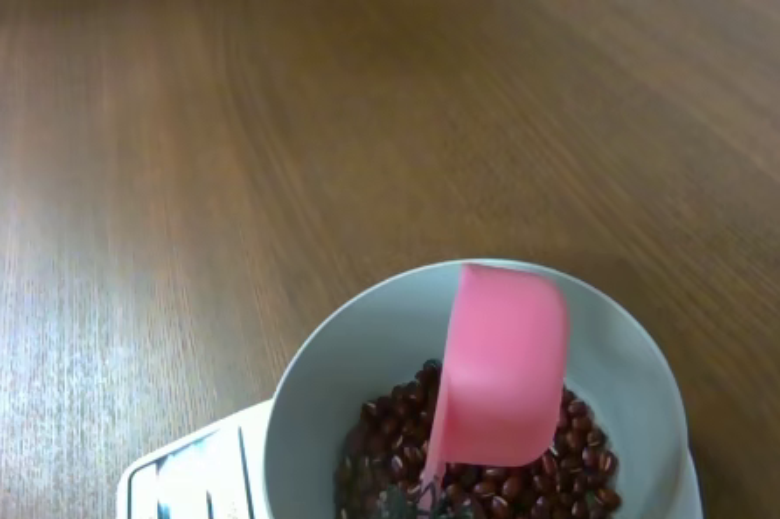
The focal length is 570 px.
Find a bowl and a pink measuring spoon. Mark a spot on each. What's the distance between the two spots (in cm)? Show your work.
Bowl: pixel (364, 352), depth ≈ 20.1 cm
Pink measuring spoon: pixel (508, 324), depth ≈ 11.9 cm
Offset across the image ≈ 4.2 cm
Depth offset = 20.1 − 11.9 = 8.2 cm
Straight-line distance = √(offset across the image² + depth offset²) = √(4.2² + 8.2²) = 9.2 cm
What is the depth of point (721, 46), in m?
0.403
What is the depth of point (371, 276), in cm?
31.9
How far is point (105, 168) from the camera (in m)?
0.429
